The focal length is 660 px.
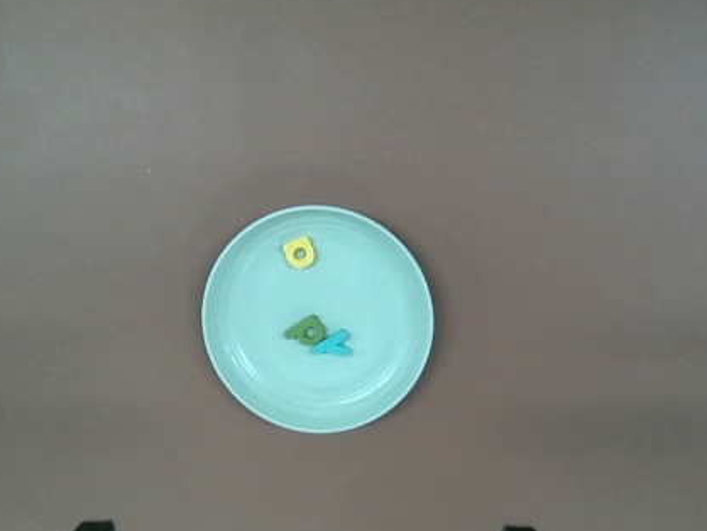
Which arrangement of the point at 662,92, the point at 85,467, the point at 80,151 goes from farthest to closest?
the point at 85,467, the point at 80,151, the point at 662,92

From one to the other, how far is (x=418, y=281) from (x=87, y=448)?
35.6 centimetres

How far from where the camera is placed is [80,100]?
572 mm

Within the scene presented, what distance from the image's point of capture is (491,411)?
1.910 feet

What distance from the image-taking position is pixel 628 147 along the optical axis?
545 mm

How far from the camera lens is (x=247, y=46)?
556mm

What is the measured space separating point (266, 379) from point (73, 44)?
13.10 inches

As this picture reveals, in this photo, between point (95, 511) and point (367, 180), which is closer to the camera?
point (367, 180)

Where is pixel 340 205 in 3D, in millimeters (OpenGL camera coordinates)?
(-11, 51, -568)

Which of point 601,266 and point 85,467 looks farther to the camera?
point 85,467

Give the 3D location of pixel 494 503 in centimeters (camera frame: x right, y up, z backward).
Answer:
(13.1, -22.0, -59.3)

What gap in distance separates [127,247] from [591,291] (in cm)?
40.9

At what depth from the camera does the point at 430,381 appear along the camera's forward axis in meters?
0.58

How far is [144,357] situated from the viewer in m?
0.60

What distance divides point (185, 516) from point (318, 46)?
1.474 feet

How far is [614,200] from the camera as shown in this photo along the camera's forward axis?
551 mm

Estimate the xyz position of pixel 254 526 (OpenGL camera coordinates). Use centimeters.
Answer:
(-9.5, -25.1, -61.5)

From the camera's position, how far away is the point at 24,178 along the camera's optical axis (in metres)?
0.58

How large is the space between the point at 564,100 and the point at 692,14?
11.8 cm

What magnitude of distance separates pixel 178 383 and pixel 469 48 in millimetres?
389

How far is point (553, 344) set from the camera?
0.57m

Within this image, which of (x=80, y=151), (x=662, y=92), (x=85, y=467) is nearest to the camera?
(x=662, y=92)

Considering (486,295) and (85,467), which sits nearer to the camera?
(486,295)
